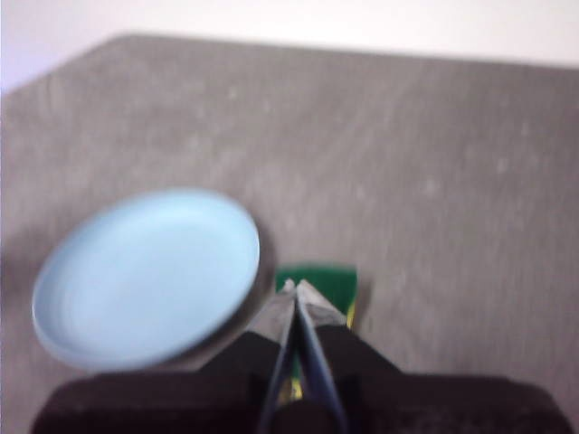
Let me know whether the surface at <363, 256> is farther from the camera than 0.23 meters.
Yes.

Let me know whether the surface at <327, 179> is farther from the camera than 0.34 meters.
Yes.

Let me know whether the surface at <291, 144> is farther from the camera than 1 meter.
No.

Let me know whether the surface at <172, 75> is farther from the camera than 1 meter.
No.

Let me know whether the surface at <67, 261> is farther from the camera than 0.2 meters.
Yes.

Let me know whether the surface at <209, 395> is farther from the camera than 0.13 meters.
No.

